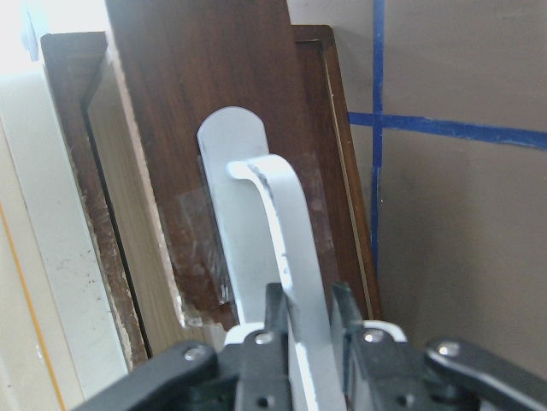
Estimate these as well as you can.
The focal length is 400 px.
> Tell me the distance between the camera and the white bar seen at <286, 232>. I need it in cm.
About 13.1 centimetres.
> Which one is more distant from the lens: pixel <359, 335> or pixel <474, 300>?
Pixel <474, 300>.
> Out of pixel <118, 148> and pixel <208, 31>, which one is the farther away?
Pixel <118, 148>.
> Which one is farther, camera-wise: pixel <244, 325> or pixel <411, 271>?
Pixel <411, 271>.
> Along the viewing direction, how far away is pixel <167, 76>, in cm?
About 14.4 centimetres.
